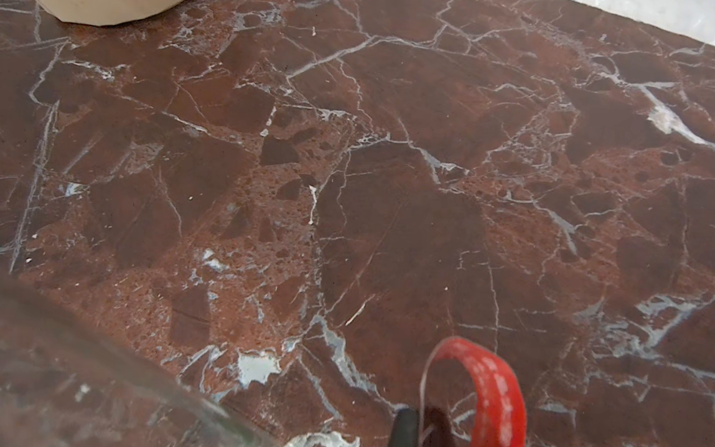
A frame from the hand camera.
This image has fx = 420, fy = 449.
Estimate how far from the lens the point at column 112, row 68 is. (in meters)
0.36 m.
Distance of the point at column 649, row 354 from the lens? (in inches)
About 8 in from the camera.
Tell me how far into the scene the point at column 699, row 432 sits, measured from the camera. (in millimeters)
That's 173 mm.
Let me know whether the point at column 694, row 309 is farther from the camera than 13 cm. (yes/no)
yes
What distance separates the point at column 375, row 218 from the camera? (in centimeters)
Looks like 25 cm.
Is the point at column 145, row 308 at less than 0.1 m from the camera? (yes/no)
no
